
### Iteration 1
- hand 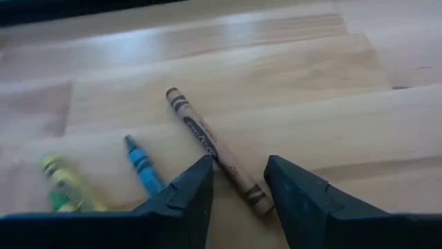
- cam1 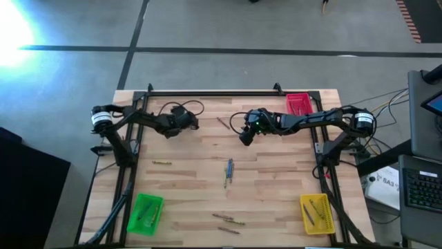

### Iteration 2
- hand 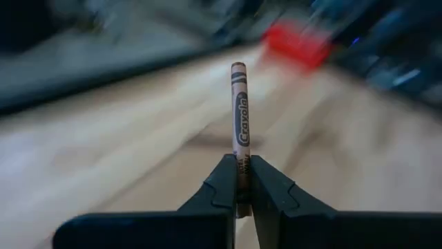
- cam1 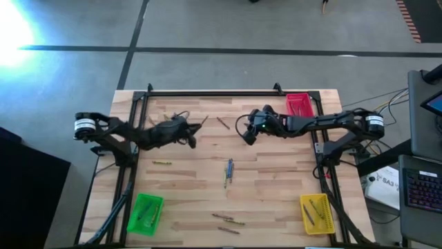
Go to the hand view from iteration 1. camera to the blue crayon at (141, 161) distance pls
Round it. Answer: About 10 cm.
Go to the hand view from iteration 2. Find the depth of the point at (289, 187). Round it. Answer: About 7 cm.

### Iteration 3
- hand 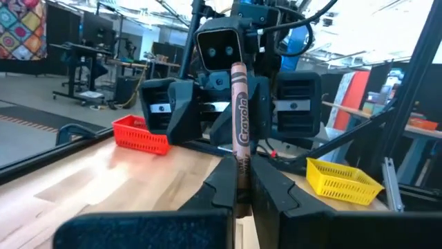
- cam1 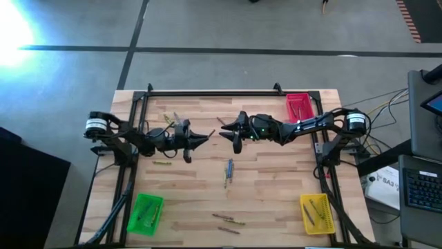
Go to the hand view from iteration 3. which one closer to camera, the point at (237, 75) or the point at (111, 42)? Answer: The point at (237, 75) is in front.
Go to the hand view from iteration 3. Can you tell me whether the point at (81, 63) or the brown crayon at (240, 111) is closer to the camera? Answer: The nearer one is the brown crayon at (240, 111).
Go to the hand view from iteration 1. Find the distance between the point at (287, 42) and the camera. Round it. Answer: The depth is 12 cm.
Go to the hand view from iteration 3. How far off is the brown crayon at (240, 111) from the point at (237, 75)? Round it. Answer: Roughly 2 cm in a straight line.
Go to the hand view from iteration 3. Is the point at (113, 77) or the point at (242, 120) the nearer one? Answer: That's the point at (242, 120).
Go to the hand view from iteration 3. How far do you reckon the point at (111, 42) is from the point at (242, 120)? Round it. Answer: Somewhere around 439 cm.
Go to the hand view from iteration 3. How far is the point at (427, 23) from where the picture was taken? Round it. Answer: Its depth is about 53 cm.
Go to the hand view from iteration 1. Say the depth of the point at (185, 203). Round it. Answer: 6 cm.
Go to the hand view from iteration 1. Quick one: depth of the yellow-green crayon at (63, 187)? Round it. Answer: It's 10 cm away.
